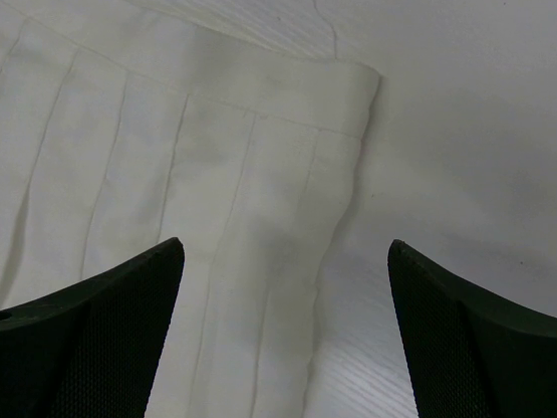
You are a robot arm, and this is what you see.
<question>Estimate depth: pixel x=464, y=350. (in cm)</question>
<answer>about 7.9 centimetres</answer>
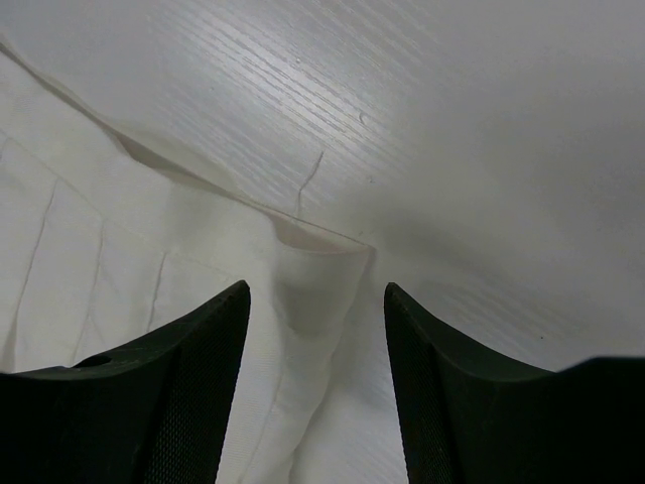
<question>Estimate depth: pixel x=258, y=216. (in cm)</question>
<answer>about 17.4 centimetres</answer>
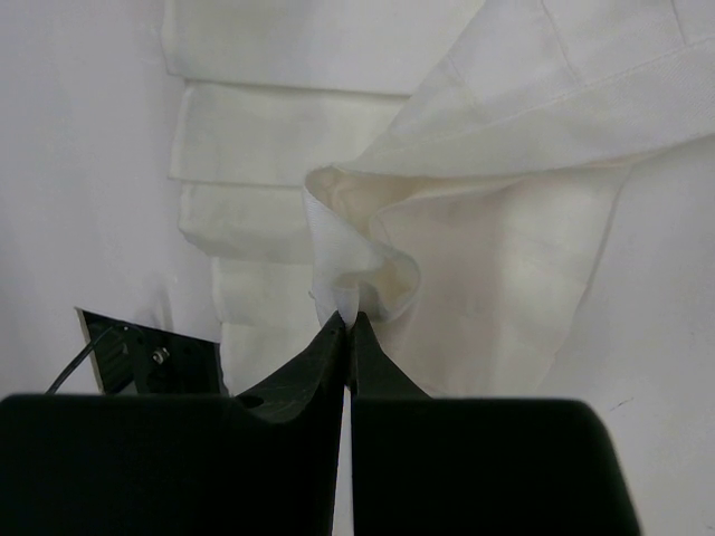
<question>Estimate depth: pixel x=331, y=34. (in cm)</question>
<answer>about 21.2 centimetres</answer>
